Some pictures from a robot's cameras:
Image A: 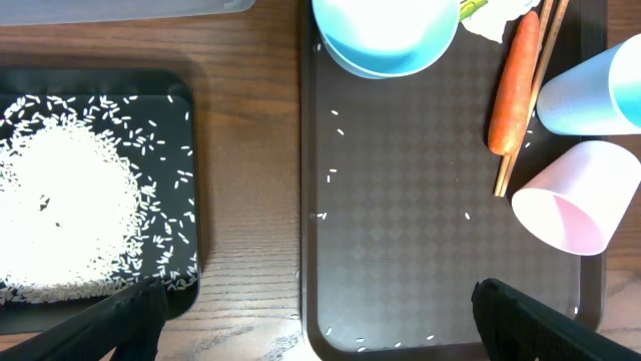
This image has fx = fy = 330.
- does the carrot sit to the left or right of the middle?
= right
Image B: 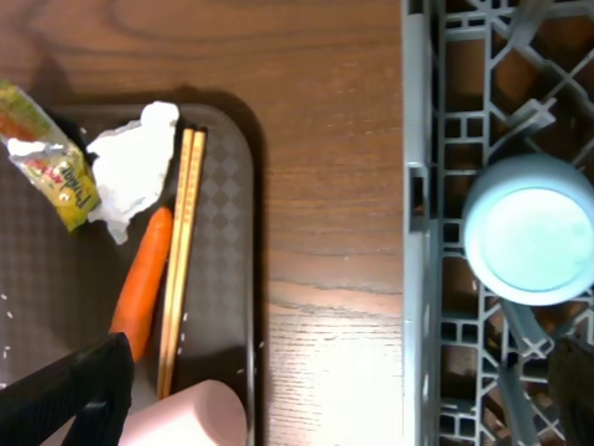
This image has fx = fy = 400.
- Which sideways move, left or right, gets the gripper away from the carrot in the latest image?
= right
